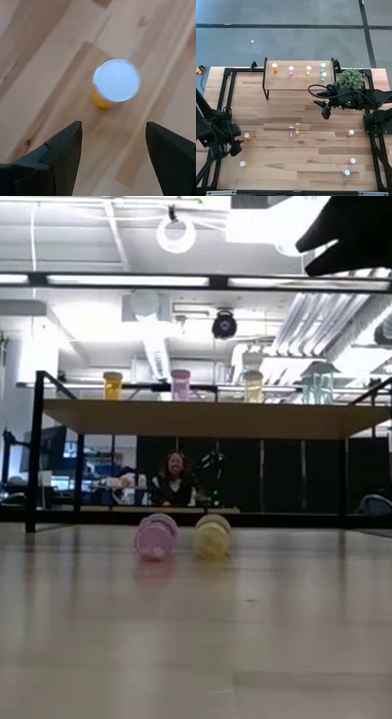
Query: How far off is the spot at [169, 48] from whoever took this picture? Round it.
Result: 19 cm
Query: How far off is the upright orange bottle at [113, 84] from whoever took this picture? Round it.
Result: 11 cm
Query: How far off is the spot at [164, 107] from whoever took this picture? Round it.
Result: 18 cm
Query: How far off is the spot at [11, 115] from whoever took this picture? Round it.
Result: 16 cm
Query: How far off is the spot at [132, 167] from whoever took this picture? Round it.
Result: 16 cm
Query: How far off is the spot at [182, 158] from whoever took this picture? Round it.
Result: 7 cm
